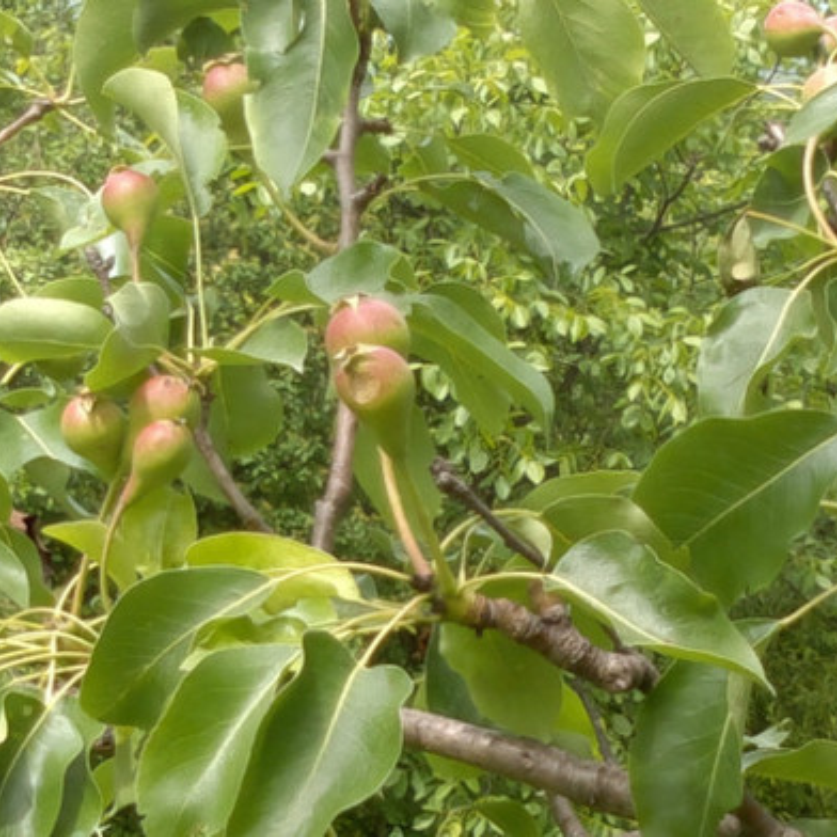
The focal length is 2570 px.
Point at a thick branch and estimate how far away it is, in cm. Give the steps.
Pixel: (564, 645)
Edge pixels: (470, 605), (652, 684)
Apparent span = sqrt((652 - 470)^2 + (684 - 605)^2) = 198 px
Physical span: about 5.5 cm
Depth = focal length * physical span / apparent span = 2570 * 5.5 / 198 = 71.4 cm
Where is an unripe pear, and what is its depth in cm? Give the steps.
Pixel: (378, 393)
Edge pixels: (359, 349), (404, 453)
Apparent span = sqrt((404 - 359)^2 + (453 - 349)^2) = 113 px
Physical span: about 3.0 cm
Depth = focal length * physical span / apparent span = 2570 * 3.0 / 113 = 68.2 cm
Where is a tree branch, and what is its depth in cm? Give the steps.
Pixel: (346, 235)
Edge pixels: (329, 551), (355, 1)
Apparent span = sqrt((355 - 329)^2 + (551 - 1)^2) = 551 px
Physical span: about 18.0 cm
Depth = focal length * physical span / apparent span = 2570 * 18.0 / 551 = 84.0 cm
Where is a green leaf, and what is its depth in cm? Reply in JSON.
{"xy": [744, 492], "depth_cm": 72.5}
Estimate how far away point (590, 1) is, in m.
0.87
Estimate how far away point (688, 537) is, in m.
0.73
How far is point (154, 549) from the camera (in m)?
0.80
